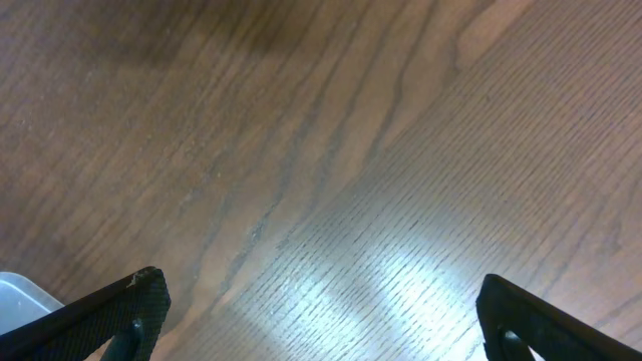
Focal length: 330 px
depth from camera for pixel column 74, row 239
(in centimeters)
19.8 centimeters

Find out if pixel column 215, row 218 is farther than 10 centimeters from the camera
yes

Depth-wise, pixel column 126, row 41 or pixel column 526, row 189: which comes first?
pixel column 126, row 41

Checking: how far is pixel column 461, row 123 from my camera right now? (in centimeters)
20.3 centimeters

